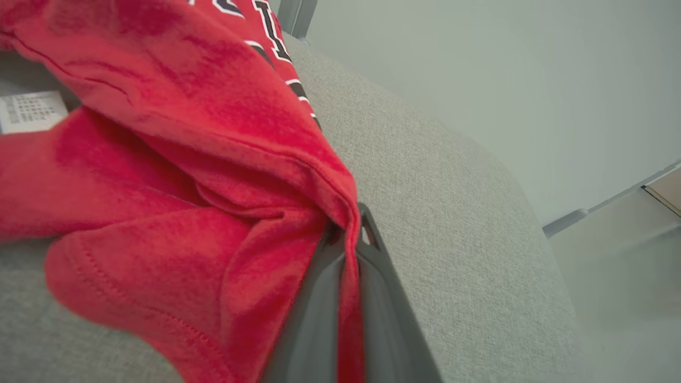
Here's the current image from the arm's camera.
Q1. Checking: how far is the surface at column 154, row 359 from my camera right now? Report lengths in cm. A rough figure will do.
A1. The camera sees the surface at column 154, row 359 at a depth of 10 centimetres.

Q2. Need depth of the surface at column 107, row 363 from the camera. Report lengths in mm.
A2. Measured from the camera, the surface at column 107, row 363 is 95 millimetres away.

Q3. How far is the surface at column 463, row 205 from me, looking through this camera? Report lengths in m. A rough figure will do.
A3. From the lens, the surface at column 463, row 205 is about 0.26 metres away.

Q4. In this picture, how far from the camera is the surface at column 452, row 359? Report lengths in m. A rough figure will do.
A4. The surface at column 452, row 359 lies at roughly 0.16 metres from the camera.

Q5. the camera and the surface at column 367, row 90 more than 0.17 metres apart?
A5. Yes.

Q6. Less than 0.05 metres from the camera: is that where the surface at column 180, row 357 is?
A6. No.

